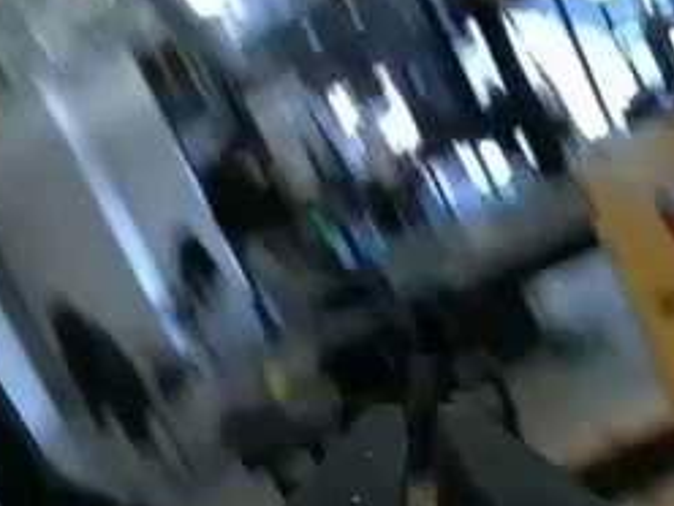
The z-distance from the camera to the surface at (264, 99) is 4.93 metres.
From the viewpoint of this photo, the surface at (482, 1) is 1.58 metres away.
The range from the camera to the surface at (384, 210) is 4.33 metres.
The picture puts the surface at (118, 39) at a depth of 4.97 metres.
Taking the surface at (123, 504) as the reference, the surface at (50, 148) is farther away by 4.24 metres.
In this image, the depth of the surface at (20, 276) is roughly 5.05 metres.
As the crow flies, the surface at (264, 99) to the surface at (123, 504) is 4.29 metres.
